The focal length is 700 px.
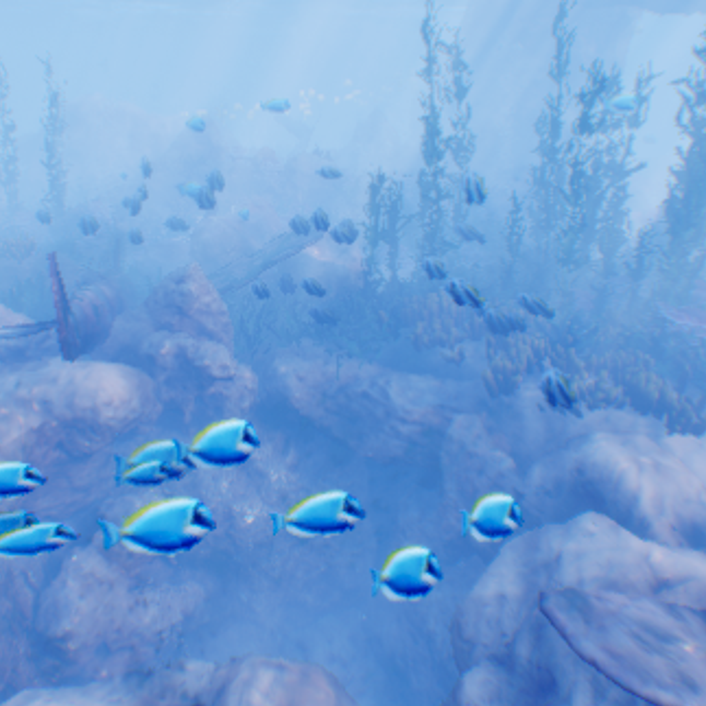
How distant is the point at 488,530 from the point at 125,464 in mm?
3194

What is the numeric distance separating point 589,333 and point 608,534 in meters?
6.06

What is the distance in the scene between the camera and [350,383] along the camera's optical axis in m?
16.0

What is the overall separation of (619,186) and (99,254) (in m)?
18.7

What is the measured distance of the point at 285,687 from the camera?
345 inches

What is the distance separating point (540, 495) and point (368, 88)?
220ft

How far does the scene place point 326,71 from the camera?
7458cm

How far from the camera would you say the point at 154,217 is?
30.8m

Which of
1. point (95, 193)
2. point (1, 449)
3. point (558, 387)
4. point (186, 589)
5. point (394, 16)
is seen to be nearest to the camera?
point (558, 387)

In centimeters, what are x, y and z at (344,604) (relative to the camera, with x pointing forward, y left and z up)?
(1704, 34, -560)

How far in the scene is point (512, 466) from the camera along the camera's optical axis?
44.4 feet

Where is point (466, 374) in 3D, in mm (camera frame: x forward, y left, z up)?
(15856, -2364, -358)

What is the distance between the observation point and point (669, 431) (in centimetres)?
1311

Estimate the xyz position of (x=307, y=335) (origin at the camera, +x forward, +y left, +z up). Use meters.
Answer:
(17.72, 1.25, 0.53)

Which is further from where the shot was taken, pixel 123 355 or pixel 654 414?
pixel 123 355

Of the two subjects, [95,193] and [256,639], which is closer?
[256,639]

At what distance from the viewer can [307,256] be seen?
2088cm

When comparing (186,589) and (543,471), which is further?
(186,589)

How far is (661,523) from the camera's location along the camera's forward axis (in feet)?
37.4

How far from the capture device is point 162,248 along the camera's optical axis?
24312 millimetres

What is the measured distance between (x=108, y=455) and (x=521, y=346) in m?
8.84

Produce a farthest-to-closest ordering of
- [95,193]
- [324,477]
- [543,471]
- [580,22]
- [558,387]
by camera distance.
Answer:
[95,193] → [580,22] → [324,477] → [543,471] → [558,387]

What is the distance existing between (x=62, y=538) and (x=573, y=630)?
5.31 m
